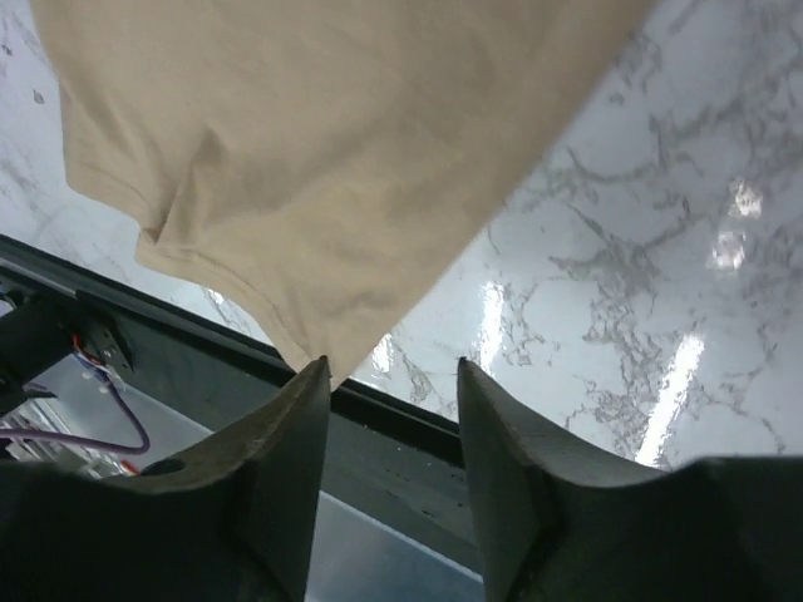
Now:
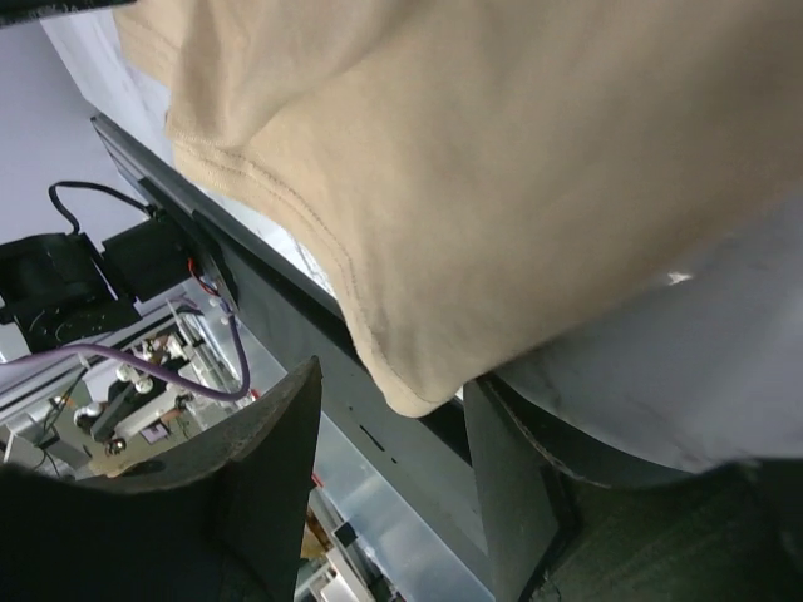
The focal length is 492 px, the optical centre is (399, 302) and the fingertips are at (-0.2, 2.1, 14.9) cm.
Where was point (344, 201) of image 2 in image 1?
[269, 271]
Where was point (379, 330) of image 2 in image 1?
[303, 342]
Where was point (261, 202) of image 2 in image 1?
[202, 278]
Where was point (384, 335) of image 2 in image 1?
[307, 344]
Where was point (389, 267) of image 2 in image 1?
[305, 305]
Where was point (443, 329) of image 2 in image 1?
[346, 331]
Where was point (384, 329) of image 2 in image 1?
[306, 341]
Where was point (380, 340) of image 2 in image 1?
[304, 349]
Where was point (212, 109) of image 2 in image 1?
[188, 229]
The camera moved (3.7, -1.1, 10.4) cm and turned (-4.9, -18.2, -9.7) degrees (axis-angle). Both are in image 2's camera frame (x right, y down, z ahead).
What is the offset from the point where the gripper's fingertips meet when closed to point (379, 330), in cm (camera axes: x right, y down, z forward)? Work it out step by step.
Same point in image 1: (303, 342)
Lens distortion: small
With the camera's turn undone = (303, 342) rotated by (4.9, 18.2, 9.7) degrees = (458, 296)
Shift in x = 458 - 379 = 79 px
Pixels from centre = 458 - 399 = 59 px
Depth = (focal length × move right - pixels from centre × move ahead) / shift = (492 × 3.7 - 59 × 10.4) / 79 = (1820.4 - 613.6) / 79 = 1206.8 / 79 = 15.3 cm
Right of the camera = (x - centre x) × depth / focal length = (379 - 399) × 15.3 / 492 = -0.6 cm
Down from the camera = (y - centre y) × depth / focal length = (330 - 302) × 15.3 / 492 = 0.9 cm
Offset = (right, down, depth) - fingertips = (-0.6, 0.9, 15.3) - (-0.2, 2.1, 14.9) = (-0.4, -1.2, 0.4) cm
Would the fingertips close on that exact spot? maybe
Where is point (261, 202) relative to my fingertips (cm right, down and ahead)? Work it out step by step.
Same point in image 1: (202, 278)
Lens distortion: small
With the camera's turn undone = (202, 278) rotated by (4.9, 18.2, 9.7) degrees = (376, 220)
Shift in x = 376 - 261 = 115 px
Pixels from centre = 376 - 399 = -23 px
Depth = (focal length × move right - pixels from centre × move ahead) / shift = (492 × 3.7 - (-23) × 10.4) / 115 = (1820.4 - (-239.2)) / 115 = 2059.6 / 115 = 17.9 cm
Right of the camera = (x - centre x) × depth / focal length = (261 - 399) × 17.9 / 492 = -5.0 cm
Down from the camera = (y - centre y) × depth / focal length = (202 - 302) × 17.9 / 492 = -3.6 cm
Offset = (right, down, depth) - fingertips = (-5.0, -3.6, 17.9) - (-0.2, 2.1, 14.9) = (-4.8, -5.7, 3.0) cm
Would the fingertips close on that exact spot? no
